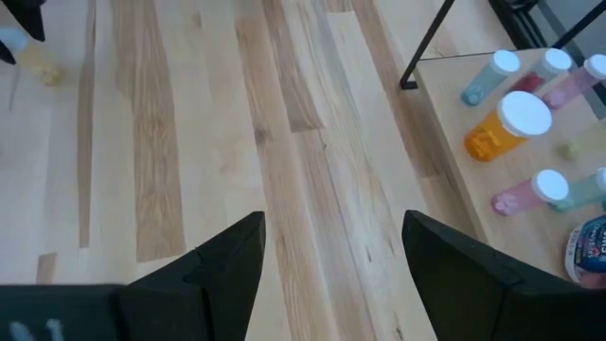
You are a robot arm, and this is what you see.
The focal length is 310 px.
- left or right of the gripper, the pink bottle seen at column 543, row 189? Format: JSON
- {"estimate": "right"}
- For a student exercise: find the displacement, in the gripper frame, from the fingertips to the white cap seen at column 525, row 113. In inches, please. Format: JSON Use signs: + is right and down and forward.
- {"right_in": 7.1, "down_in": -0.4, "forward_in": 6.8}
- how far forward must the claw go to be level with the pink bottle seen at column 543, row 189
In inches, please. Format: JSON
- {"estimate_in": 5.1}
